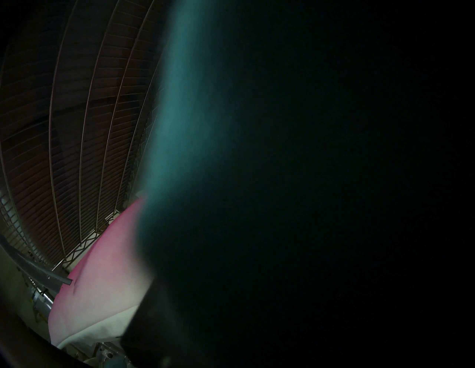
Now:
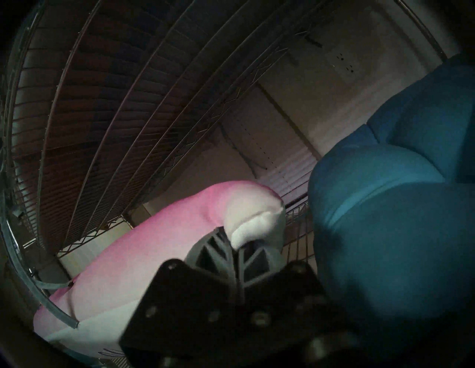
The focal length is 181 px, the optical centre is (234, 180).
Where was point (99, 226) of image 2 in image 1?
[96, 226]
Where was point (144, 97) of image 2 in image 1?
[77, 53]
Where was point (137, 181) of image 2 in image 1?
[113, 163]
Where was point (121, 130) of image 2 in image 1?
[66, 96]
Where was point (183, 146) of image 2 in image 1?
[149, 113]
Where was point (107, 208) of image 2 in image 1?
[94, 201]
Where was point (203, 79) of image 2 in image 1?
[138, 23]
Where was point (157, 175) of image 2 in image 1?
[134, 154]
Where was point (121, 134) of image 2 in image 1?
[68, 102]
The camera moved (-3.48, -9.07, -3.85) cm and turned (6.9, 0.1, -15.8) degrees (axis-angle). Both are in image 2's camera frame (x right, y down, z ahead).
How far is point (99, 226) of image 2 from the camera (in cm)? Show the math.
In image 1: (96, 226)
Lens distortion: too large to triangulate
Estimated depth ≈ 63.2 cm
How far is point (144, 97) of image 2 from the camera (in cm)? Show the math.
In image 1: (77, 53)
Lens distortion: too large to triangulate
Estimated depth ≈ 26.9 cm
